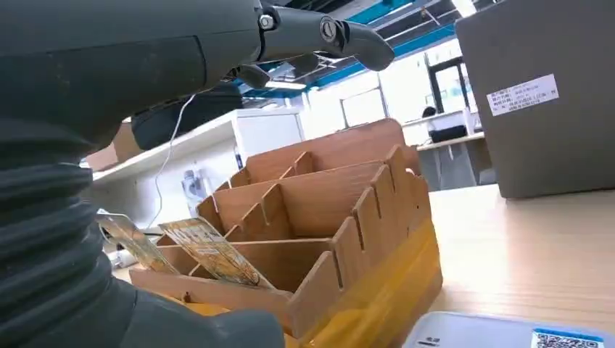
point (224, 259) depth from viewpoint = 15 cm
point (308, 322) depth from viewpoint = 13 cm
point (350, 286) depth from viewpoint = 16 cm
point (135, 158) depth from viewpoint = 86 cm
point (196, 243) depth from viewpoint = 15 cm
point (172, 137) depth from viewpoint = 78 cm
